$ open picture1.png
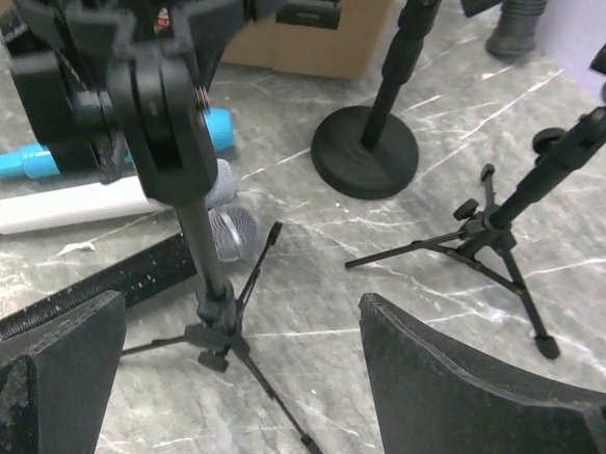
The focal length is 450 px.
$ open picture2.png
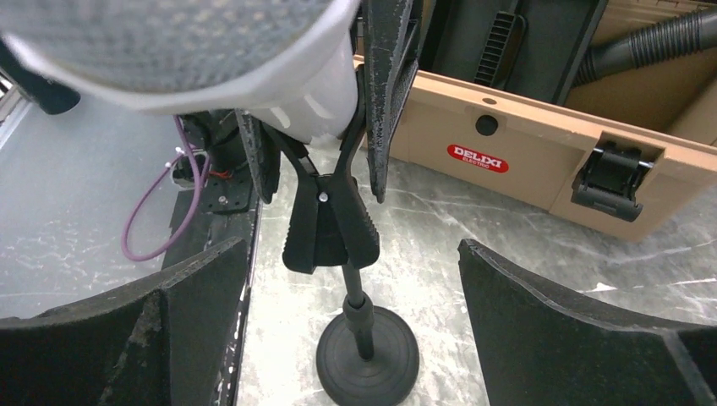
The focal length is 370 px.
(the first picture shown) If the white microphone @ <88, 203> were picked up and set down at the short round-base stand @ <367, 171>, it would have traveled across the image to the right.
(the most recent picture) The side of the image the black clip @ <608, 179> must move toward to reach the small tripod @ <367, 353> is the left.
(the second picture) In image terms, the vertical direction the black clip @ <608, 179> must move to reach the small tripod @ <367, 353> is down.
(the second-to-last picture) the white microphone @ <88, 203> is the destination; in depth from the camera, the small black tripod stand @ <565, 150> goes farther
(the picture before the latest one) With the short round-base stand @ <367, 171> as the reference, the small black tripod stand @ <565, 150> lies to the right in the picture.
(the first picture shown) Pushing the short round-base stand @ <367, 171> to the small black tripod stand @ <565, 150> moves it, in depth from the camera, closer
